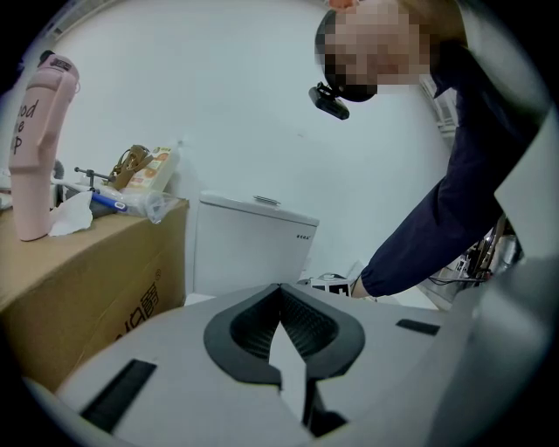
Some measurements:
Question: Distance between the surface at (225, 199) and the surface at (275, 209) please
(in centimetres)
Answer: 13.2

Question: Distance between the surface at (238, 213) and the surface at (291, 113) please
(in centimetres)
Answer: 52.0

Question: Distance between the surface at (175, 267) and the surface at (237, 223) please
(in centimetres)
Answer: 33.0

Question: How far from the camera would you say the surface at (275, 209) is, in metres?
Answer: 0.354

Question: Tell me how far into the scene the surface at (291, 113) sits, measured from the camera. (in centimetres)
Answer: 49.0

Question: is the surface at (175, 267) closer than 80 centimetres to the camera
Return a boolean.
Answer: True

